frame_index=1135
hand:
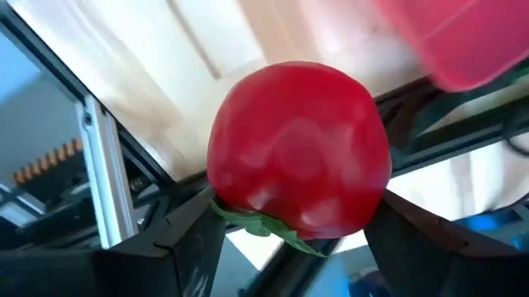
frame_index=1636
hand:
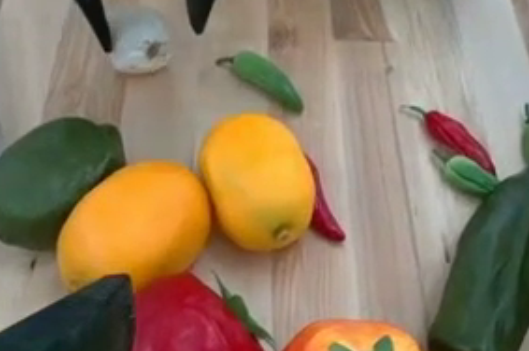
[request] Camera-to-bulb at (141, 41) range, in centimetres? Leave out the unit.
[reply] 35.1
